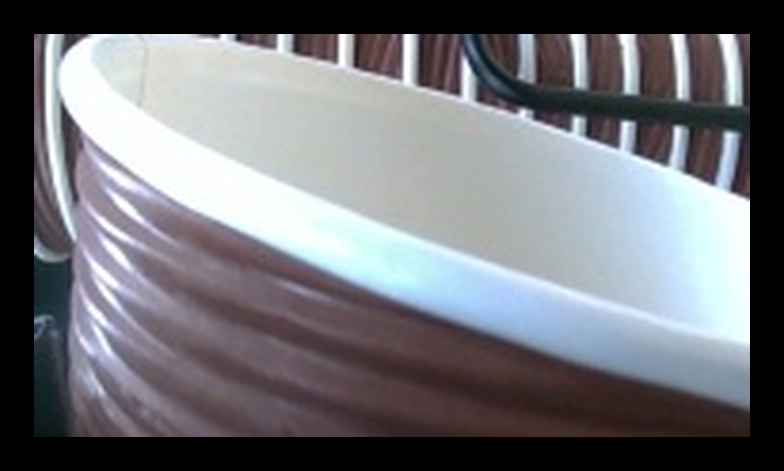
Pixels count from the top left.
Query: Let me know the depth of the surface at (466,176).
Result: ~136 mm
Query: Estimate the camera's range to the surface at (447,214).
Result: ~136 mm
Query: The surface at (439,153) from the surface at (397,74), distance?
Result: ~82 mm
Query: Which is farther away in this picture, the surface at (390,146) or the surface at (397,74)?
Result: the surface at (397,74)
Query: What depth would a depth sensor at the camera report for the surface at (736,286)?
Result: ~113 mm
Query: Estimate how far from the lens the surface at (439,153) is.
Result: ~135 mm
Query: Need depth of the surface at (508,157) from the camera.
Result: ~137 mm
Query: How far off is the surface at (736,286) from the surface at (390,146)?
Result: ~56 mm
